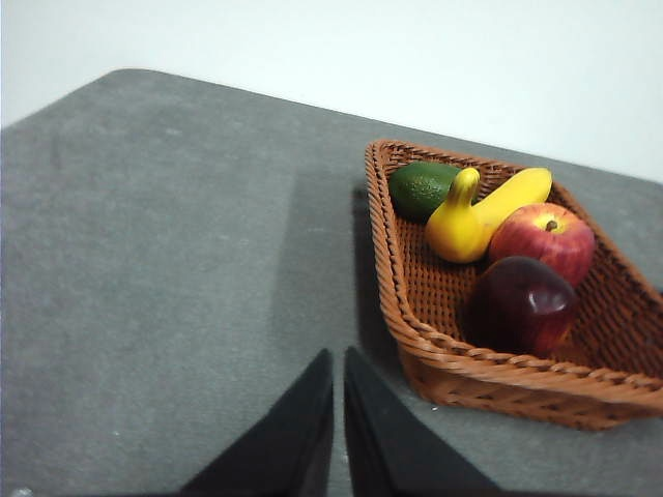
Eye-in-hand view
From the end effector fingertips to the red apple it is 9.9 inches.
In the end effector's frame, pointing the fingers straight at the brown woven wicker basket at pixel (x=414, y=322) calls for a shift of 1.4 inches to the right and 1.7 inches down.
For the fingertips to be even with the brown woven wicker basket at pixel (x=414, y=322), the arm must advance 3.9 inches.
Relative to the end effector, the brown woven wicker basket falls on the right.
